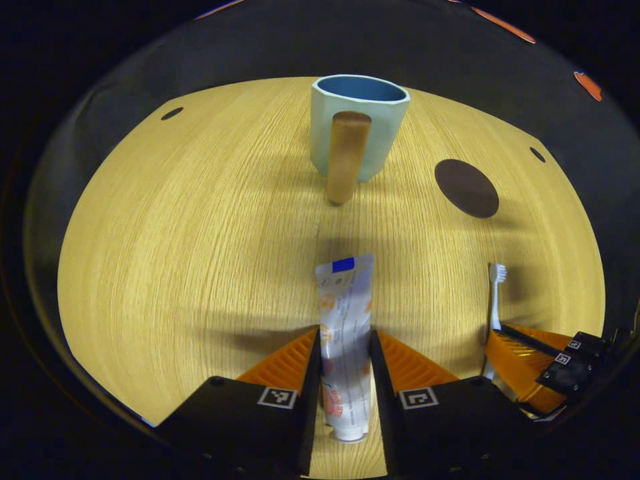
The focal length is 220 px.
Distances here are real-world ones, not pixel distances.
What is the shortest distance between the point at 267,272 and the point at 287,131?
19.8 centimetres

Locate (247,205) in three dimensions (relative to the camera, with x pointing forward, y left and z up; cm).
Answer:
(19.2, 6.9, 3.7)

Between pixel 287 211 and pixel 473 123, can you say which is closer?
pixel 287 211

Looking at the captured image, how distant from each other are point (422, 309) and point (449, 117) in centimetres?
37.1

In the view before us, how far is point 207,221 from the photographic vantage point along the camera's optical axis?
18.7 cm

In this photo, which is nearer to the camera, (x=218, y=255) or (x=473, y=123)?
(x=218, y=255)

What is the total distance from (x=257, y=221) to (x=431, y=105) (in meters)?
0.389

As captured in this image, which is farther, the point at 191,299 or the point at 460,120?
the point at 460,120

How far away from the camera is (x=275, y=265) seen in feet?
0.556

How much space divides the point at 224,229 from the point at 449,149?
30.1 cm

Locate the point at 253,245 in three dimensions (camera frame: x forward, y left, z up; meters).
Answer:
(0.177, 0.058, -0.005)

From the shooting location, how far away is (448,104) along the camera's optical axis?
0.299 meters

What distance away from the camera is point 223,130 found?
247mm

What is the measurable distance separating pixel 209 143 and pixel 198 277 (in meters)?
0.204

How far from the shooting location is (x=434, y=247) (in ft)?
0.571

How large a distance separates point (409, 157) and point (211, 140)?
0.262 metres

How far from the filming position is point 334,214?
0.187m

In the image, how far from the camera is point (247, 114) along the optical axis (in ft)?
0.858

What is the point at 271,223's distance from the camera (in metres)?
0.184

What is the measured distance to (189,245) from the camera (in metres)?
0.178

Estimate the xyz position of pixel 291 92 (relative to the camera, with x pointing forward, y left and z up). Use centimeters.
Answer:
(29.0, 6.0, 29.6)
